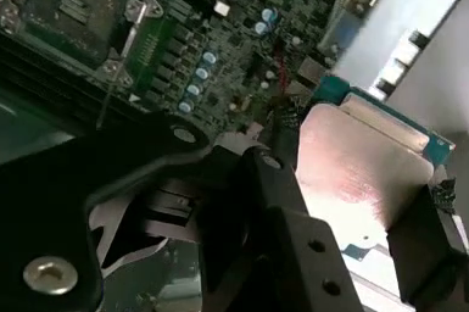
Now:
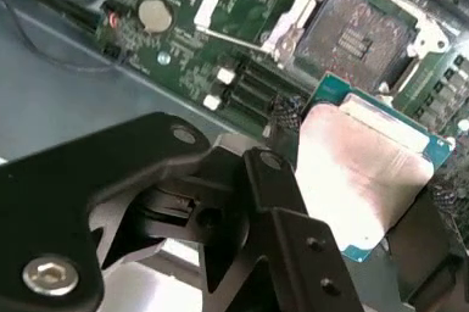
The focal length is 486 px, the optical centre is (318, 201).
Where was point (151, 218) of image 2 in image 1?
on the gripper
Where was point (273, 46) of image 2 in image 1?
out of view
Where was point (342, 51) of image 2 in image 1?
[66, 17]
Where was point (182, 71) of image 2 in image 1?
out of view
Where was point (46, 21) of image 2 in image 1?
out of view
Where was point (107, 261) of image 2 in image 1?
on the gripper
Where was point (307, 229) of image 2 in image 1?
on the gripper
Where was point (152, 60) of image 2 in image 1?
out of view
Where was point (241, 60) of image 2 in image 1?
out of view
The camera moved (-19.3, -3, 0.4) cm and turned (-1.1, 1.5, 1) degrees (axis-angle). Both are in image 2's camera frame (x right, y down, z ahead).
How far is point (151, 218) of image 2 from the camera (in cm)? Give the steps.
Same point in image 1: it moves with the camera, so can't triangulate
Depth by eye ~ 10.0 cm
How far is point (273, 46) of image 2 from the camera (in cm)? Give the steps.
Same point in image 1: out of view, so can't triangulate
Depth by eye ~ 29.8 cm
